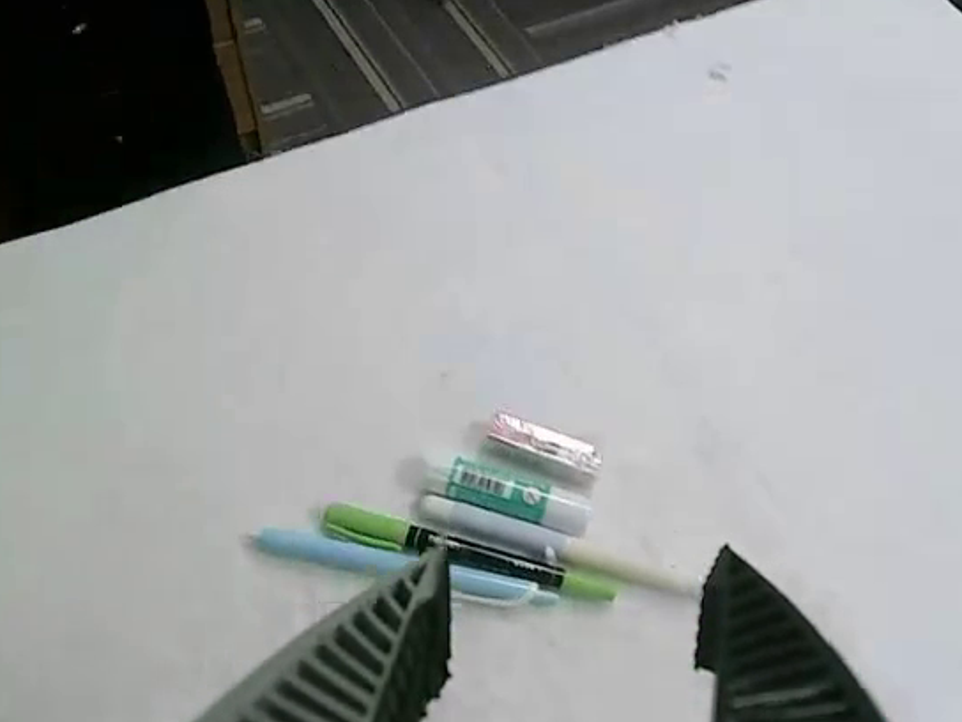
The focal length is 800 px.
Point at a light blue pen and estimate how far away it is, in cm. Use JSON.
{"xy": [315, 547], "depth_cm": 37.4}
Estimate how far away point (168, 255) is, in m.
0.45
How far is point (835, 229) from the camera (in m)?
0.51
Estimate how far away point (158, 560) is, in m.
0.37
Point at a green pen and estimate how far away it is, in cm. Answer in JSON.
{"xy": [345, 521], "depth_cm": 37.9}
